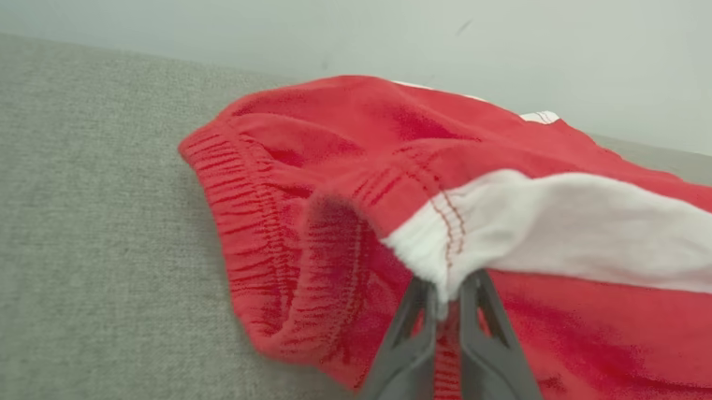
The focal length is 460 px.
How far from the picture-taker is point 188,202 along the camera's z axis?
6.59 inches

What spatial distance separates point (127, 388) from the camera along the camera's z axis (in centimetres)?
11.7

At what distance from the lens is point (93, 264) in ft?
0.46

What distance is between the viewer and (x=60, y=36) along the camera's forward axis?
38.6cm

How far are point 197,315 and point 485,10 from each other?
0.40m

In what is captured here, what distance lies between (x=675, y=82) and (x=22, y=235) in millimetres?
648

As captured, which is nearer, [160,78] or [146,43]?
[160,78]

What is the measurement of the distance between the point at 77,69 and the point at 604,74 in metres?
0.50

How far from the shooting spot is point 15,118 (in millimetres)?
183

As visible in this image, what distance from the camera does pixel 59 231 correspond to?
0.15 metres

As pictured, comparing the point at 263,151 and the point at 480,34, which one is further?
the point at 480,34

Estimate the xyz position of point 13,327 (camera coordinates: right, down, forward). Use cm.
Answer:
(-8.3, 3.2, 12.3)

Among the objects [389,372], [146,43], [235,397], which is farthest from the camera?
[146,43]

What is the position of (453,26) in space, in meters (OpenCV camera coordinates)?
(0.092, -0.164, 0.433)

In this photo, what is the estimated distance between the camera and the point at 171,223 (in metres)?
0.16

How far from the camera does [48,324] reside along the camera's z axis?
0.411ft

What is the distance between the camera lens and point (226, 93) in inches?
9.01

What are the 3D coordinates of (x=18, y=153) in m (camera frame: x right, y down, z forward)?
(-0.109, -0.015, 0.168)

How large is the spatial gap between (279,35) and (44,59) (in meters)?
0.22

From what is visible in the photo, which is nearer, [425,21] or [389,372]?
[389,372]

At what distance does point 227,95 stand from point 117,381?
0.471ft

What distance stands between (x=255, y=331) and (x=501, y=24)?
40.9cm

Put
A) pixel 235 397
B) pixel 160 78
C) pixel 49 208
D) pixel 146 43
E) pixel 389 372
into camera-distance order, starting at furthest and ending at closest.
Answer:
pixel 146 43
pixel 160 78
pixel 49 208
pixel 235 397
pixel 389 372
